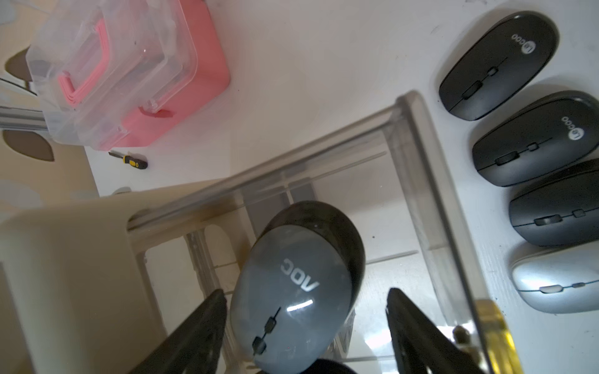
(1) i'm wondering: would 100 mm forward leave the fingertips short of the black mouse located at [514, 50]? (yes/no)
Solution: yes
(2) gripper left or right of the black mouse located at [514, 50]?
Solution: left
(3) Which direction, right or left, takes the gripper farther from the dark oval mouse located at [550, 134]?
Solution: left
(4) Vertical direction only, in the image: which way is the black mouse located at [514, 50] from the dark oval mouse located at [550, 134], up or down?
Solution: up
